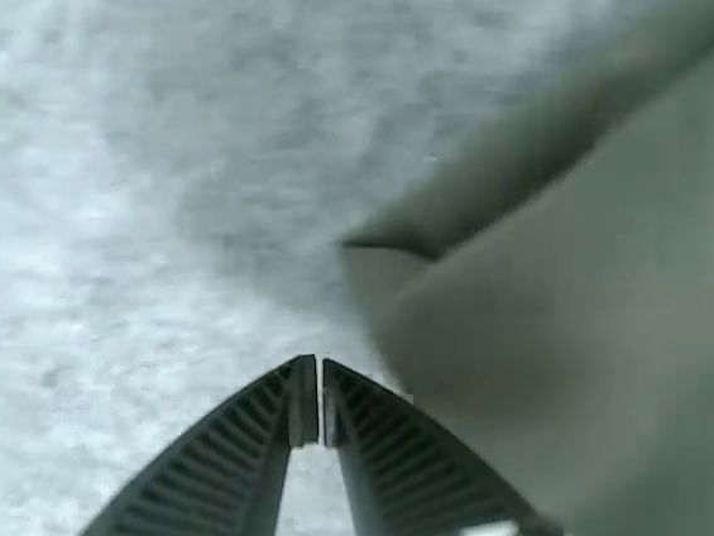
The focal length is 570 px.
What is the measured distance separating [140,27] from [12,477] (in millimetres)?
123

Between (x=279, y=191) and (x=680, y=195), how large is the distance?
0.089 metres

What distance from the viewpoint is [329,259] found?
0.437 ft

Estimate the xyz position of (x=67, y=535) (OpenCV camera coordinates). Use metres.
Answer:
(-0.081, 0.075, 0.159)

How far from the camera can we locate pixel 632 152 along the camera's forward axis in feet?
0.408

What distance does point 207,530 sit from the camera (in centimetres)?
8.1

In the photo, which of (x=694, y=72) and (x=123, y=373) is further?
(x=123, y=373)

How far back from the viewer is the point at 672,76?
0.119 meters

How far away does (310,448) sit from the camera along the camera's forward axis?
148 mm

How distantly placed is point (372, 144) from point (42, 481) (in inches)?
4.96

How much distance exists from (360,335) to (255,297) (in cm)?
2.7

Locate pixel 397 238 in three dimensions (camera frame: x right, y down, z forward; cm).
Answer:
(0.9, -0.7, 13.1)

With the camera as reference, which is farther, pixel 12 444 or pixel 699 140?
pixel 12 444

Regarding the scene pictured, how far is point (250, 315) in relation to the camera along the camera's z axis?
0.138m

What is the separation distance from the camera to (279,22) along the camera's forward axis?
0.119 meters

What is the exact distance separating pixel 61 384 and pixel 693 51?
16.4 centimetres

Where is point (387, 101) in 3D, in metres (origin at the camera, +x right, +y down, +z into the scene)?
(0.006, -0.036, 0.123)

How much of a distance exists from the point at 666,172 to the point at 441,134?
0.162 ft

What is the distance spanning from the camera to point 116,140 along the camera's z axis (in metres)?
0.127

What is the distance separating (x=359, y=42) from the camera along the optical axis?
0.120 meters

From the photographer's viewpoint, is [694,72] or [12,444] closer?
[694,72]
